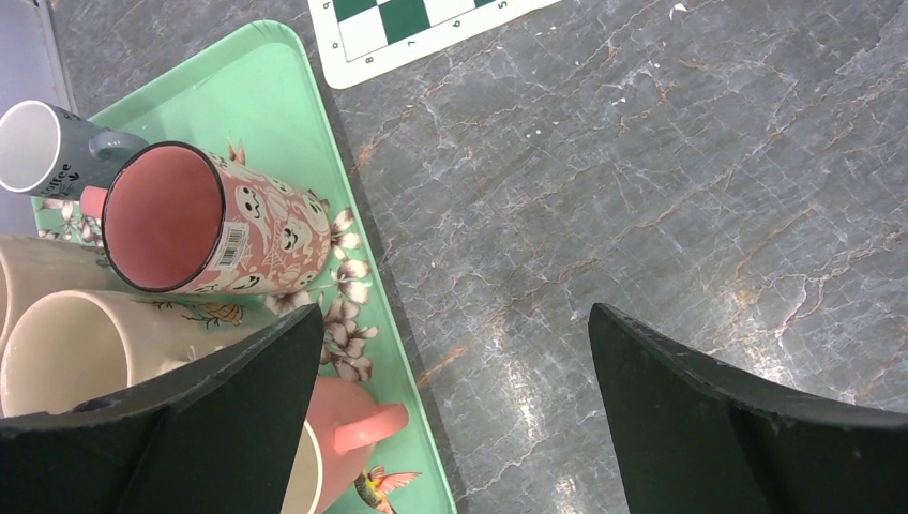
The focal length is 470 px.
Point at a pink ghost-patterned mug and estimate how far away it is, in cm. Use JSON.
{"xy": [251, 229], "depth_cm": 26.6}
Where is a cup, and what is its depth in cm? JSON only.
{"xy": [64, 154], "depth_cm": 32.7}
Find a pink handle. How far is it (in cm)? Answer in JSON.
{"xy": [364, 433], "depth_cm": 24.6}
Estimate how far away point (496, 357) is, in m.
0.33
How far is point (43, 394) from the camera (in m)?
0.26
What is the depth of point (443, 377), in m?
0.33
